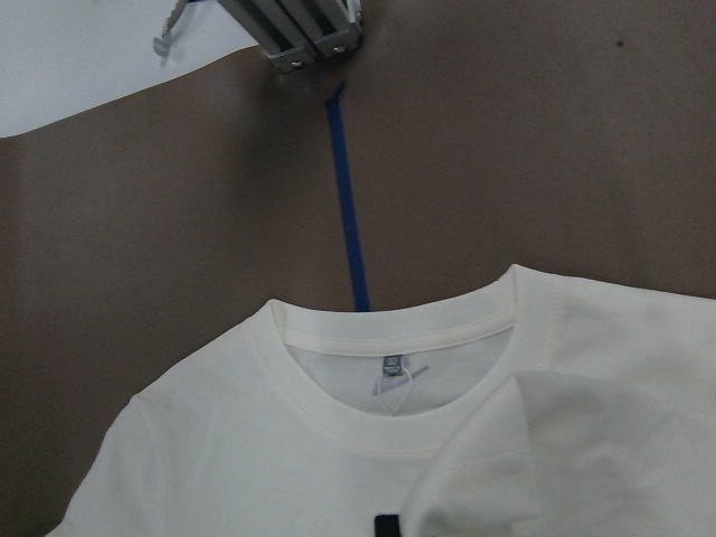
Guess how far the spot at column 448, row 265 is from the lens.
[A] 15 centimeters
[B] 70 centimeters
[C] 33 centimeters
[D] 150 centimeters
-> C
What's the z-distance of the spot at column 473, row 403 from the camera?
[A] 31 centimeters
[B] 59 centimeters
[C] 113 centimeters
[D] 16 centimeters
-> A
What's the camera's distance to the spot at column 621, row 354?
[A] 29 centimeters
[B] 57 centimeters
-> A
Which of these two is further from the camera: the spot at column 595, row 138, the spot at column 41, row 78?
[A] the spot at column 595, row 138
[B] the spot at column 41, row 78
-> B
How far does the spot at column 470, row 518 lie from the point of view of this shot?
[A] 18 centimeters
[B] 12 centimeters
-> A
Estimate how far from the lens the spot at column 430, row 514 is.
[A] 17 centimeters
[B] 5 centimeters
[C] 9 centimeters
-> A
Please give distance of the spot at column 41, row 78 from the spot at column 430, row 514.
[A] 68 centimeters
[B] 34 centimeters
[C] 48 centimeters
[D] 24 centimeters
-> A
